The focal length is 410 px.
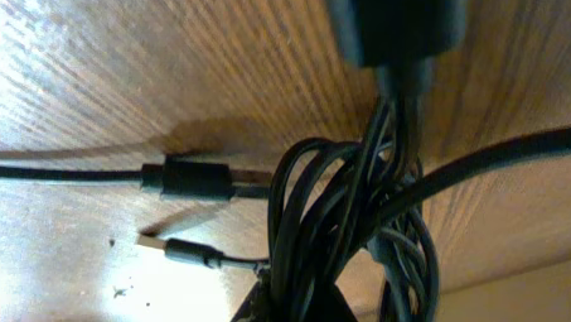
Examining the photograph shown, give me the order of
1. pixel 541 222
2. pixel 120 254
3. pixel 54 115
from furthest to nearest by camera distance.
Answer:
1. pixel 541 222
2. pixel 120 254
3. pixel 54 115

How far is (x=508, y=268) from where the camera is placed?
24.04 inches

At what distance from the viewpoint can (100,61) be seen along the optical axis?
7.7 centimetres

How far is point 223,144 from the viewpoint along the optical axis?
112 mm

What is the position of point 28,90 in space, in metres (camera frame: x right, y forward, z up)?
(-0.049, 0.080, 0.013)

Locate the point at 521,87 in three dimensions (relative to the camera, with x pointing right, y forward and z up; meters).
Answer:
(0.070, 0.118, 0.022)

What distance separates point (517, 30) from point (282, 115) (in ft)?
0.196

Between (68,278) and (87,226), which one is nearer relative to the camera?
(87,226)

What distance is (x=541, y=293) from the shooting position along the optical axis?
0.760 m

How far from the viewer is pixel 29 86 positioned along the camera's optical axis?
0.079 m

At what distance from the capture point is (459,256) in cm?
38.9

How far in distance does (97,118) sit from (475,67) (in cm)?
9.3

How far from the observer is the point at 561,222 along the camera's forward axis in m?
0.342

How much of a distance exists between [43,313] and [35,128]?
0.191 meters

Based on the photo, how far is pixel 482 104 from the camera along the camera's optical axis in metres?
0.122

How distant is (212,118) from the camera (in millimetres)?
100

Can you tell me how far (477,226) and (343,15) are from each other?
0.838 ft

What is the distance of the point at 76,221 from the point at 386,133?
0.104 metres

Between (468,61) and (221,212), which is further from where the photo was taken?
(221,212)

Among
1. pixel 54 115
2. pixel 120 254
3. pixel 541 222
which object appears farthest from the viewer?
pixel 541 222

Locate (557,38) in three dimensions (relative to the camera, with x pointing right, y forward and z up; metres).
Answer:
(0.069, 0.099, 0.031)

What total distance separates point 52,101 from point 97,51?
18mm

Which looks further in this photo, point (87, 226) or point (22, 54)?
point (87, 226)
